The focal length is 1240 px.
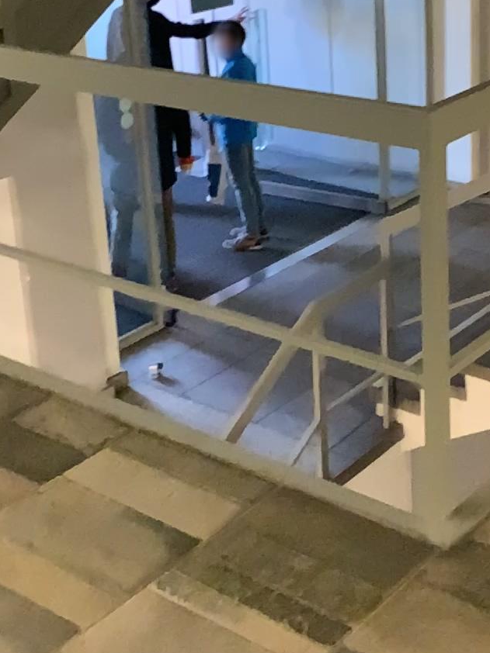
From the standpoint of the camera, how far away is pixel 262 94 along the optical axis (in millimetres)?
2567

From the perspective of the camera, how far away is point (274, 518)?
2.69m

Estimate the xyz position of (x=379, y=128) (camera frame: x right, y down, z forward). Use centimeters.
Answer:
(26, -38, 237)

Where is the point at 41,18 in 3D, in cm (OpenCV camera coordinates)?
(-67, -101, 403)

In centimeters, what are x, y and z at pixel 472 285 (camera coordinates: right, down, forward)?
(51, -9, 276)

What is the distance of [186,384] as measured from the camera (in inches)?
128

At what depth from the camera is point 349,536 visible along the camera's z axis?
8.59 feet

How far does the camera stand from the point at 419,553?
254 centimetres

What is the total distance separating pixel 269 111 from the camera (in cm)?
253

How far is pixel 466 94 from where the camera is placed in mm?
2425

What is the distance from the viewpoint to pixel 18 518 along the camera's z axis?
9.02 feet

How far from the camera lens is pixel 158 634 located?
93.5 inches
